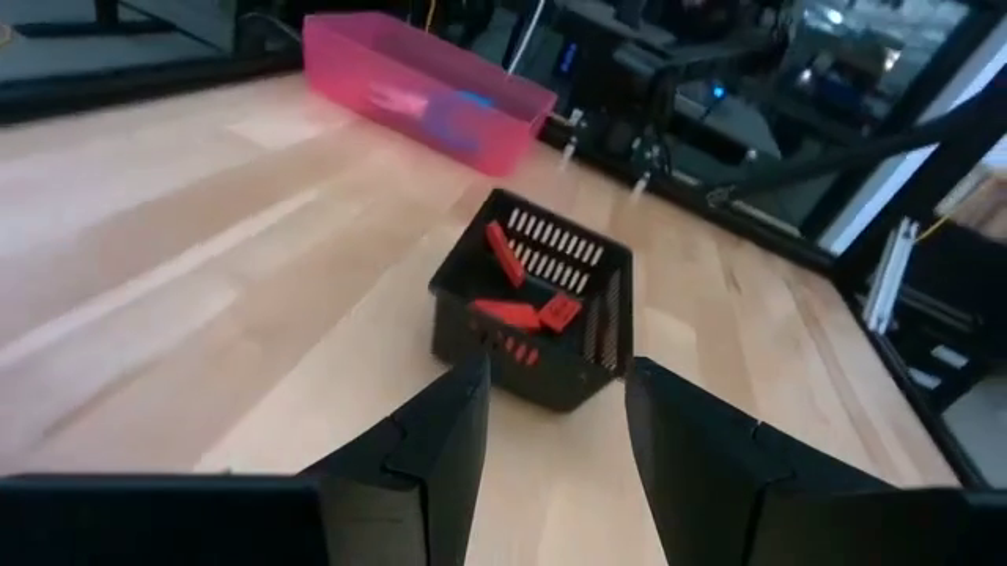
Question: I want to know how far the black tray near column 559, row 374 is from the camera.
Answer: Roughly 26.8 cm.

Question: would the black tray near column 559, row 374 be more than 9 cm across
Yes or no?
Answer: Yes

